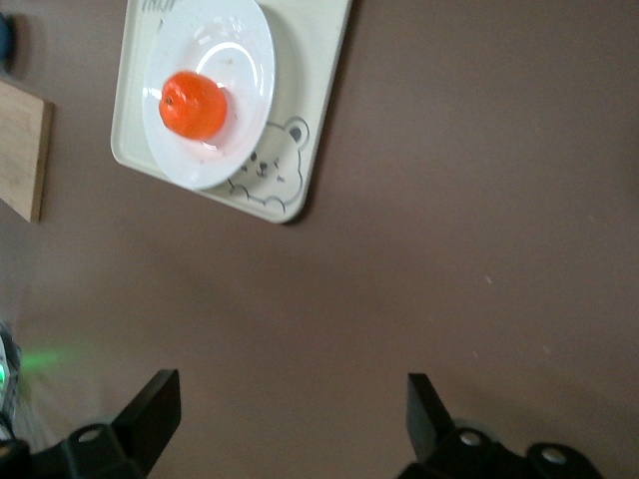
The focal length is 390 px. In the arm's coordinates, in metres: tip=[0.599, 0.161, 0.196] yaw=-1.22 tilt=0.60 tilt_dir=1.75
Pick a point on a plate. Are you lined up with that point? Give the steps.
Plate: pixel (218, 39)
Spot straight below the gripper: (437, 306)
Offset right in the picture ≈ -0.239 m
Offset up in the picture ≈ 0.286 m
Picture right, in the arm's axes = (cos(yaw), sin(yaw)) = (cos(-1.22), sin(-1.22)) = (0.344, -0.939)
Picture up, in the arm's axes = (-sin(yaw), cos(yaw)) = (0.939, 0.344)
Move = offset right × picture right + offset up × picture up = -0.239 × (0.344, -0.939) + 0.286 × (0.939, 0.344) = (0.186, 0.323) m
New position = tip + move = (0.599, 0.161) + (0.186, 0.323) = (0.785, 0.484) m
Length of the move = √(0.186² + 0.323²) = 0.373 m
Lined up (within 0.02 m)? 0.373 ≥ 0.02, so no
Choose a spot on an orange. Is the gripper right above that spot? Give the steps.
Orange: pixel (192, 102)
Spot straight below the gripper: (437, 306)
Offset right in the picture ≈ -0.241 m
Offset up in the picture ≈ 0.204 m
Picture right, in the arm's axes = (cos(yaw), sin(yaw)) = (cos(-1.22), sin(-1.22)) = (0.344, -0.939)
Picture up, in the arm's axes = (-sin(yaw), cos(yaw)) = (0.939, 0.344)
Move = offset right × picture right + offset up × picture up = -0.241 × (0.344, -0.939) + 0.204 × (0.939, 0.344) = (0.109, 0.296) m
New position = tip + move = (0.599, 0.161) + (0.109, 0.296) = (0.708, 0.457) m
Length of the move = √(0.109² + 0.296²) = 0.315 m
Lined up (within 0.02 m)? 0.315 ≥ 0.02, so no
